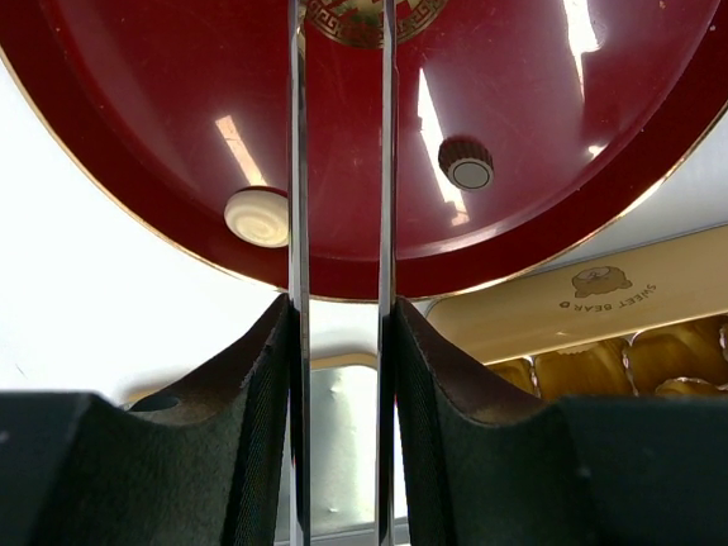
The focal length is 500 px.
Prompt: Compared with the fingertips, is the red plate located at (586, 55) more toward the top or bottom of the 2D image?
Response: Top.

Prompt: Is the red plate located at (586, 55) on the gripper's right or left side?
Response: Right.

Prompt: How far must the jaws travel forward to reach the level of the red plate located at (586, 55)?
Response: 11.0 centimeters.

